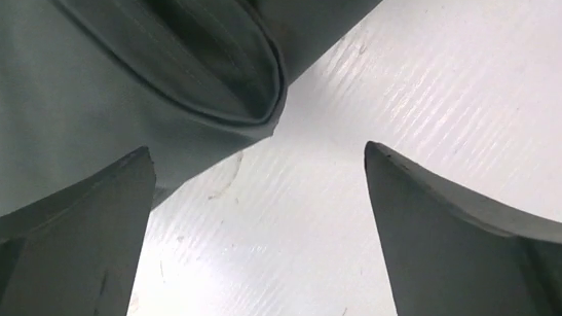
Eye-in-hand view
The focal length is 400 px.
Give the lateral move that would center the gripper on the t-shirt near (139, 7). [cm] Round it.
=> left: 5 cm
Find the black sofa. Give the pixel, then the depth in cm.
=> I can't tell, because I don't see any black sofa.
